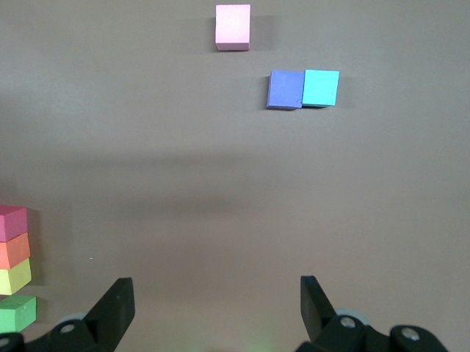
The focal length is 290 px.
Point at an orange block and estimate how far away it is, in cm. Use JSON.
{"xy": [15, 252], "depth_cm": 61.7}
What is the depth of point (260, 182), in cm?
60.0
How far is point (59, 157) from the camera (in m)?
0.61
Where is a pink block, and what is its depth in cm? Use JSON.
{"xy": [13, 219], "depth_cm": 60.6}
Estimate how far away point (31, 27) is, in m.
0.56
